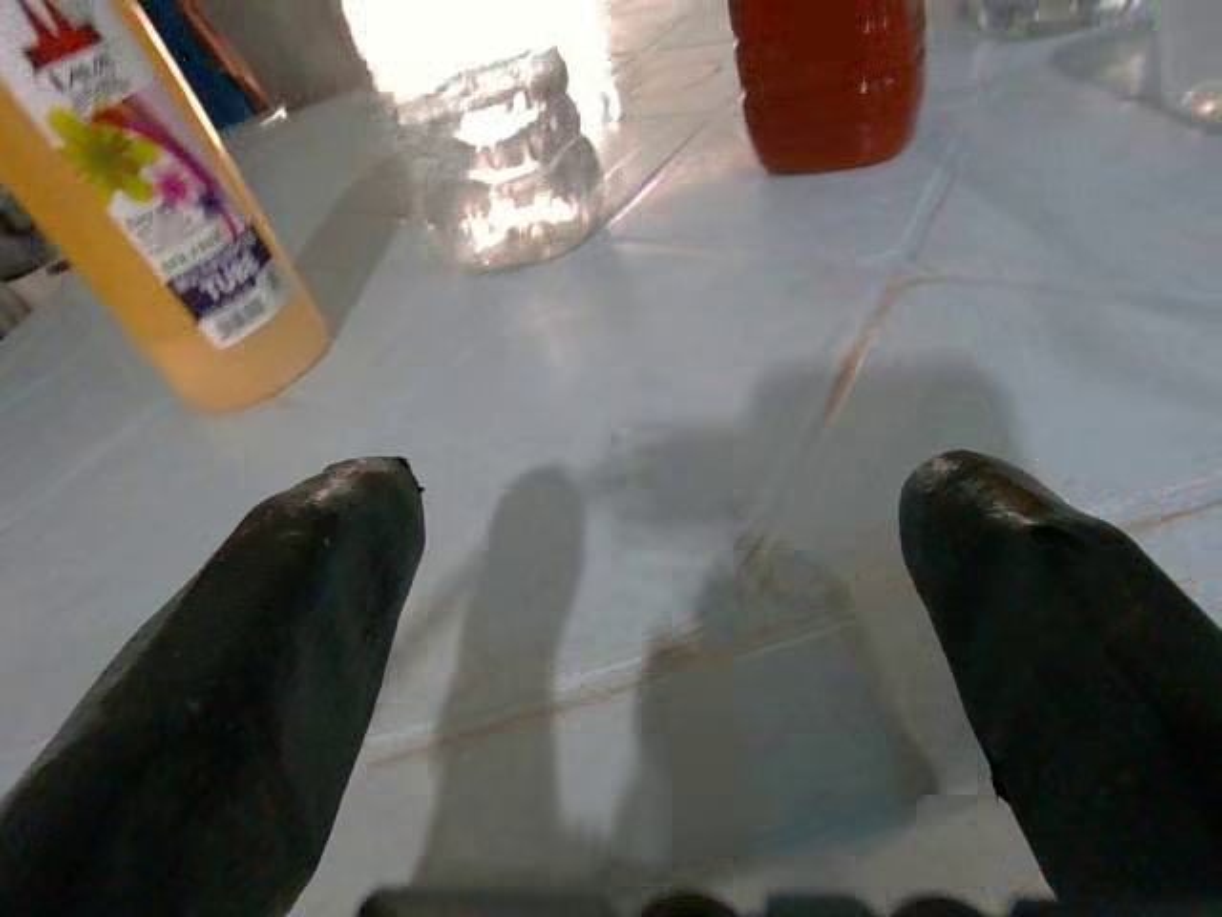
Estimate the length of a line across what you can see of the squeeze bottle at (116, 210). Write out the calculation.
Physical span ~ 5.0 cm
Edge pixels: (58, 245), (224, 147)
Span in pixels = sqrt((224 - 58)**2 + (245 - 147)**2) = 193 px
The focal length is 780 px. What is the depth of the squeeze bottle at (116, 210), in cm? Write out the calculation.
Distance = focal length * physical span / span in pixels = 780 * 5.0 / 193 = 20.2 cm
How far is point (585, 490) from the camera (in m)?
0.166
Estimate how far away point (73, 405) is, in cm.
28.8
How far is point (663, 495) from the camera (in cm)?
15.8
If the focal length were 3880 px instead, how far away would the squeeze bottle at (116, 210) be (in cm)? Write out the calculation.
Distance = focal length * physical span / span in pixels = 3880 * 5.0 / 193 = 100.5 cm
